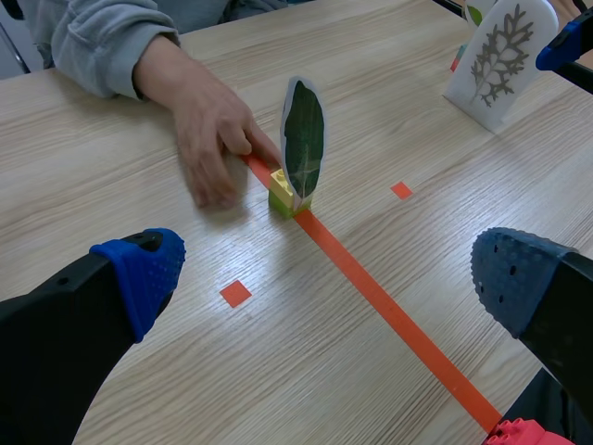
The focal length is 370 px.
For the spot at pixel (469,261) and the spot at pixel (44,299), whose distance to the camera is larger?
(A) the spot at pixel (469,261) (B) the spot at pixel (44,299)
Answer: A
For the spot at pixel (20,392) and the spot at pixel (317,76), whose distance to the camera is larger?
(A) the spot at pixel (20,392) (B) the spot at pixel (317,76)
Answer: B
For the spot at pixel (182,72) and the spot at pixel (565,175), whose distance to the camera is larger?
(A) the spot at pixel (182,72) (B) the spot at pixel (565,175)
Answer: B
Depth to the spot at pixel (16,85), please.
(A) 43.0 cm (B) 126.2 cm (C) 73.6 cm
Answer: A
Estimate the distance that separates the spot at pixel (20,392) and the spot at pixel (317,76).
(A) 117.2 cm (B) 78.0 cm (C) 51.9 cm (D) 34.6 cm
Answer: C
